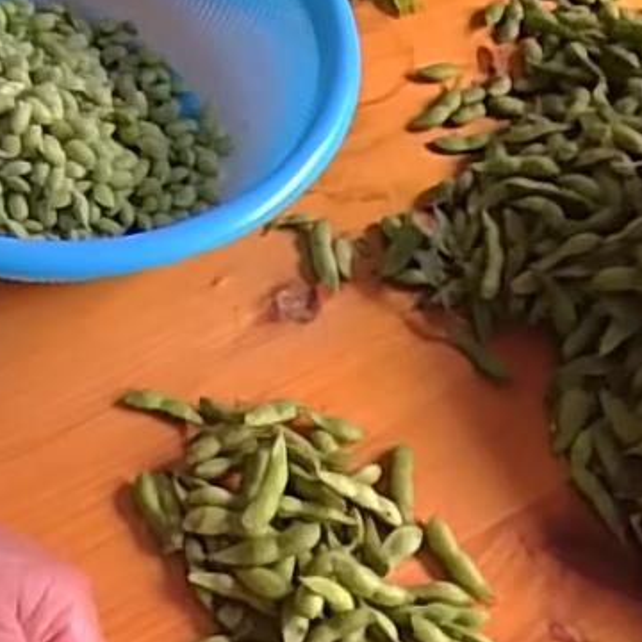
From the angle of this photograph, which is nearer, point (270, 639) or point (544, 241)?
point (270, 639)

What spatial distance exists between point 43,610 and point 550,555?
240 mm

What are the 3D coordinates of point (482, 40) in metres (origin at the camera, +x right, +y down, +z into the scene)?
(0.103, -0.180, 0.644)

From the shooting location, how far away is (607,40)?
63.2cm

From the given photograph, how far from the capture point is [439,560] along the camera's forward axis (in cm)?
45.7

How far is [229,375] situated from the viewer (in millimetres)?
481

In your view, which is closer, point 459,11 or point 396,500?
point 396,500

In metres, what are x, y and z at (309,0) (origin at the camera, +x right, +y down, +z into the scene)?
(-0.006, -0.168, 0.521)

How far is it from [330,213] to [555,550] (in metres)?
0.207

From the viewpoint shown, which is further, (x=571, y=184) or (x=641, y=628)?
(x=571, y=184)

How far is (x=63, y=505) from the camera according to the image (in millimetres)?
434

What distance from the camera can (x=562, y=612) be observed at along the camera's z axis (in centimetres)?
46.1

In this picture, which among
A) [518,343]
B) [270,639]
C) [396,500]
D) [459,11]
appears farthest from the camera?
[459,11]

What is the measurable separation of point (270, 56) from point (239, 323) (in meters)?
0.160

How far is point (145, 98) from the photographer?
52.6cm

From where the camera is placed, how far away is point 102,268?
39.3 cm

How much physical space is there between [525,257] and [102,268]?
237mm

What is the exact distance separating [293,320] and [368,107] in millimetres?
155

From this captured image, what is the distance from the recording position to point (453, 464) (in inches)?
19.17

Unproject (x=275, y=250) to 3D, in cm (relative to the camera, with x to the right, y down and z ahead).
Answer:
(-2.4, -3.7, 52.5)

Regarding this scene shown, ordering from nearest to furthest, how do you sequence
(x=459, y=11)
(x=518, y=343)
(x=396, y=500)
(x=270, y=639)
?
(x=270, y=639) < (x=396, y=500) < (x=518, y=343) < (x=459, y=11)

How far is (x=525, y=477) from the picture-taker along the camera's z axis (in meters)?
0.491

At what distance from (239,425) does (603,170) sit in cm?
24.0
